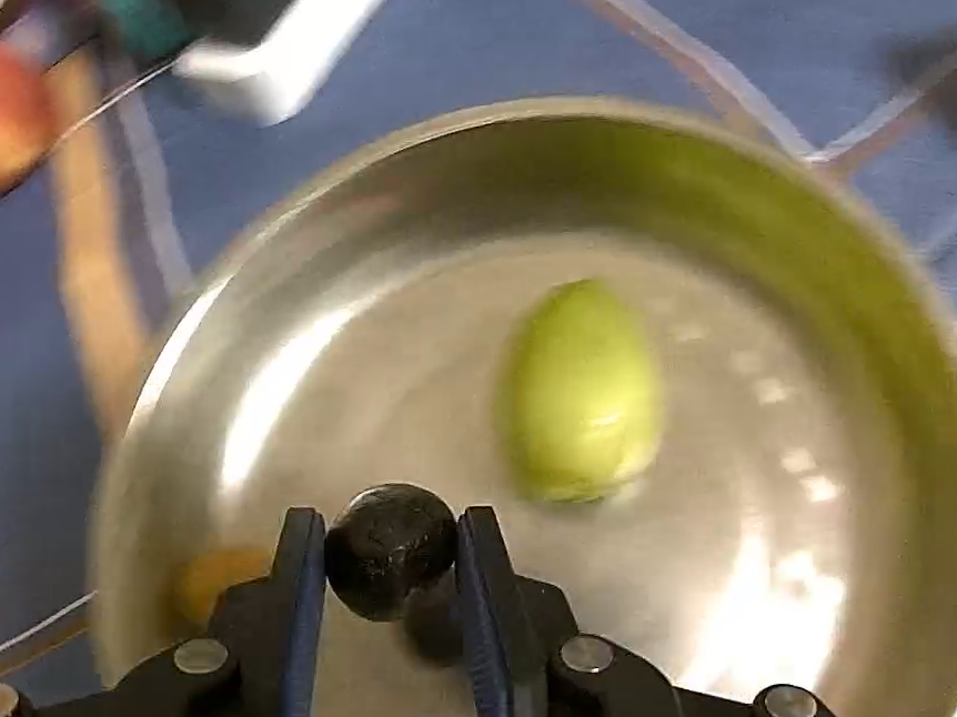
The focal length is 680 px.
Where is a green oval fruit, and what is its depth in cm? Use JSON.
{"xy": [584, 406], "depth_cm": 14.5}
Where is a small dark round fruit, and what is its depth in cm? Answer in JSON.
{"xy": [391, 551], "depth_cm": 11.4}
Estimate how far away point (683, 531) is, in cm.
16.0
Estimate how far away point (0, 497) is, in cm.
23.0
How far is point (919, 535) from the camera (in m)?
0.126
